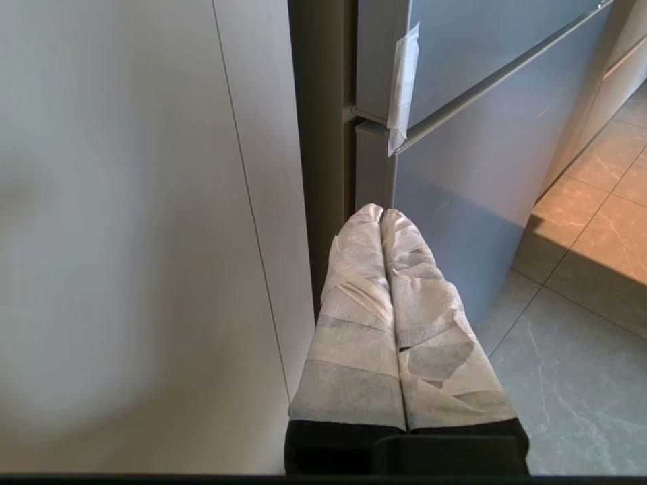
Of point (15, 160) and point (606, 376), the camera is closer to point (15, 160).
Between point (39, 223) and point (304, 49), the one lying at greater depth is point (304, 49).
Along the camera's viewing axis, point (247, 67) is 31 centimeters out.
Point (322, 157) lies at a distance from point (247, 67) of about 14 centimeters.
From where the picture was taken, point (322, 157) is about 43 centimeters away.
The camera sees point (316, 110) at a depth of 40 centimeters.
